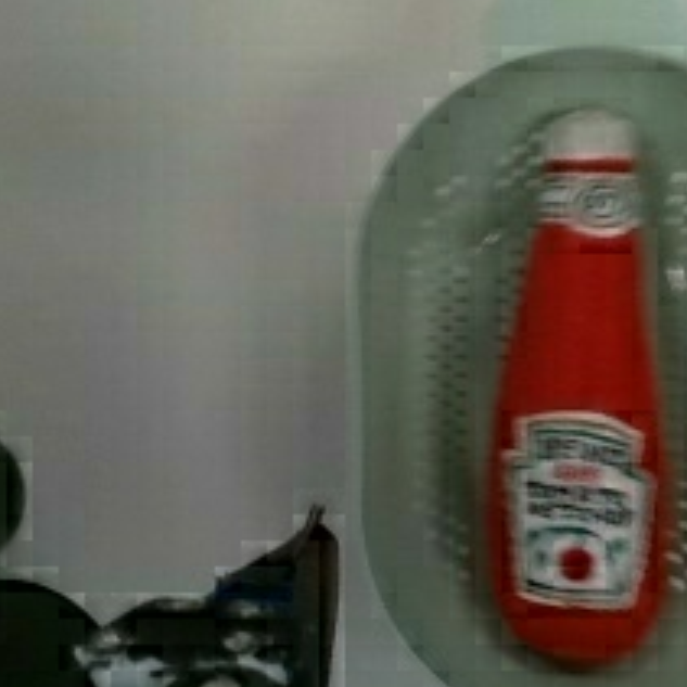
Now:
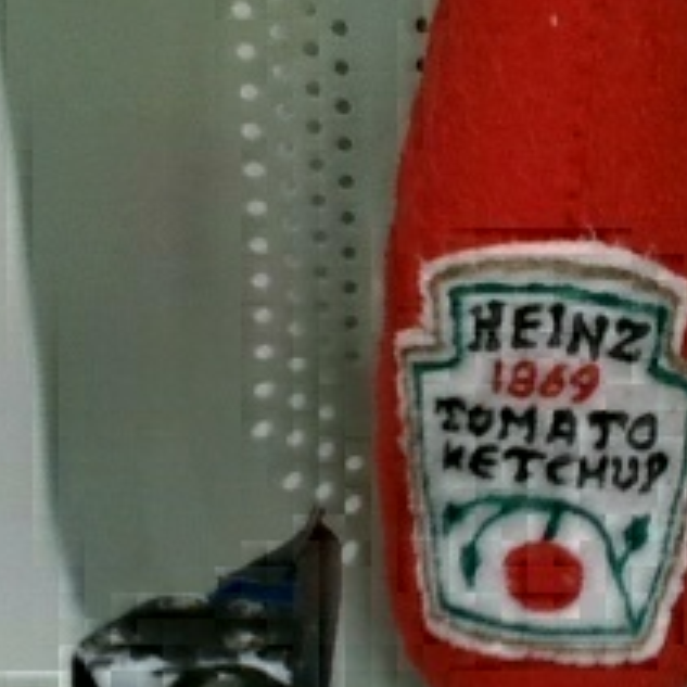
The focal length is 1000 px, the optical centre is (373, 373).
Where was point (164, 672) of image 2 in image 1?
on the gripper
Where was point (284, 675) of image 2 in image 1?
on the gripper
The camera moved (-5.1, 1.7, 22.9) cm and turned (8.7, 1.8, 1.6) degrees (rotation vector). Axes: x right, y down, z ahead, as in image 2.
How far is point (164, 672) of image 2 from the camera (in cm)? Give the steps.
Same point in image 1: it moves with the camera, so can't triangulate
Depth ≈ 11.1 cm
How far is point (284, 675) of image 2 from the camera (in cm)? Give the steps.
Same point in image 1: it moves with the camera, so can't triangulate
Depth ≈ 11.0 cm
